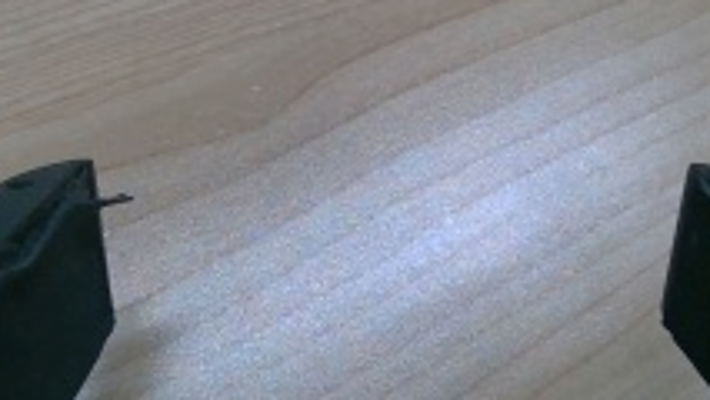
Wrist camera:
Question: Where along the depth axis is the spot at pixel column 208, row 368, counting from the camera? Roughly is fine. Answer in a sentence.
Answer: Relative to the camera, the spot at pixel column 208, row 368 sits at a depth of 115 mm.

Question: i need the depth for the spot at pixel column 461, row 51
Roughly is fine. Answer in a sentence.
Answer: As far as I can tell, the spot at pixel column 461, row 51 is 151 mm from the camera.

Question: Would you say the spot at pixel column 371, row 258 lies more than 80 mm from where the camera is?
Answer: Yes.

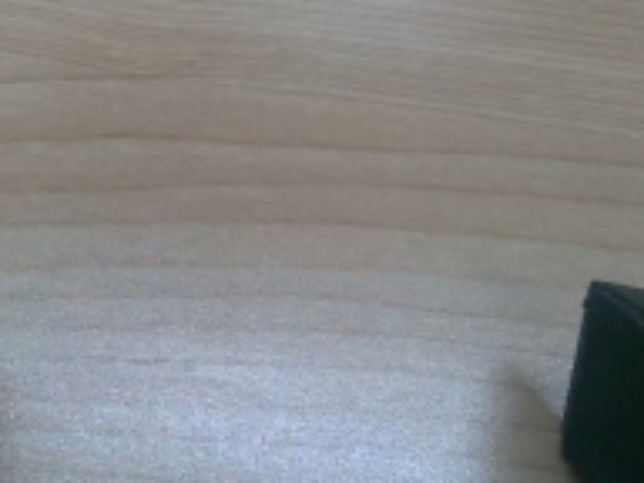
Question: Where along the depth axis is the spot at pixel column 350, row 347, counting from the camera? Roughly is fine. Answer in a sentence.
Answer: Relative to the camera, the spot at pixel column 350, row 347 sits at a depth of 113 mm.

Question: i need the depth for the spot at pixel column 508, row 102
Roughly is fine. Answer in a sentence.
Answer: As far as I can tell, the spot at pixel column 508, row 102 is 142 mm from the camera.

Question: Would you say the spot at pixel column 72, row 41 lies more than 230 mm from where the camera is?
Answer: No.

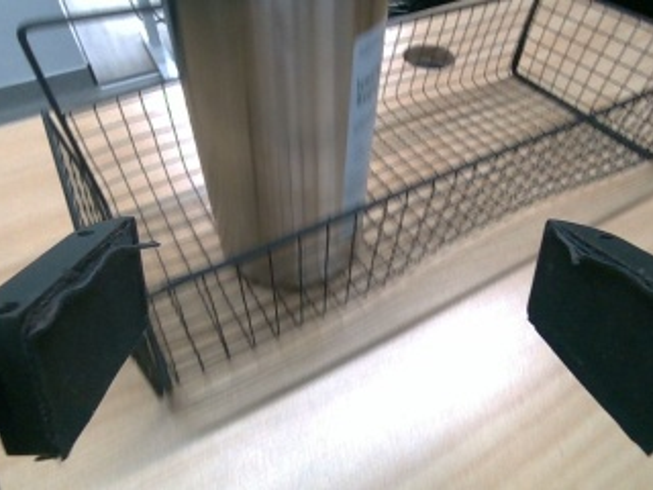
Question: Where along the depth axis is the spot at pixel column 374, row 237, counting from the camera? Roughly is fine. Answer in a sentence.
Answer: Relative to the camera, the spot at pixel column 374, row 237 sits at a depth of 276 mm.

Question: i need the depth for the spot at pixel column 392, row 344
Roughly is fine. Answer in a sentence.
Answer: As far as I can tell, the spot at pixel column 392, row 344 is 231 mm from the camera.

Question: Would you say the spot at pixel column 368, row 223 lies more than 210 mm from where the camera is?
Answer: Yes.

